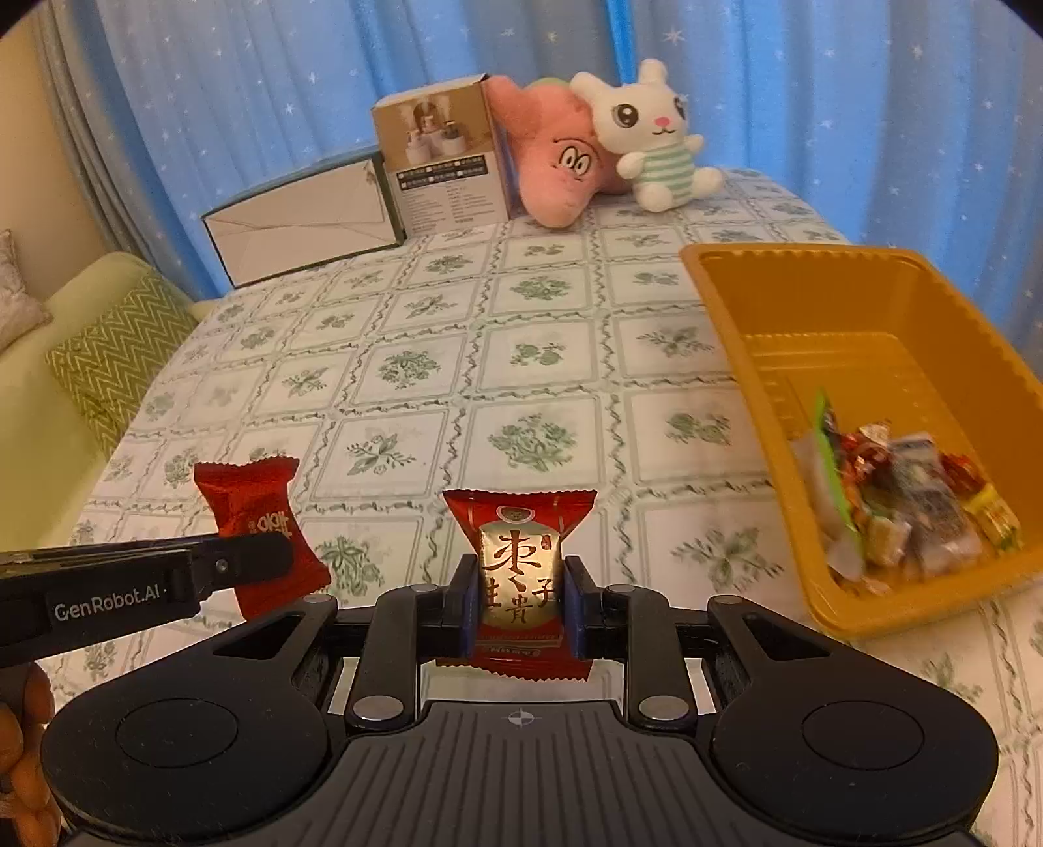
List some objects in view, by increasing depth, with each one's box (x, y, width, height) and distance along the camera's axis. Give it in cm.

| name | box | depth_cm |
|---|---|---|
| wrapped candy | [792, 391, 76, 191] | 18.1 |
| wrapped candy | [865, 515, 47, 54] | 18.4 |
| wrapped candy | [841, 424, 50, 61] | 20.6 |
| yellow plastic bin | [681, 244, 362, 395] | 30.6 |
| white plush rabbit | [570, 59, 154, 153] | 43.2 |
| brown cardboard box | [372, 75, 137, 161] | 48.4 |
| pink plush toy | [484, 76, 146, 153] | 49.6 |
| white box | [202, 149, 202, 139] | 52.9 |
| green chevron pillow | [46, 272, 150, 183] | 88.5 |

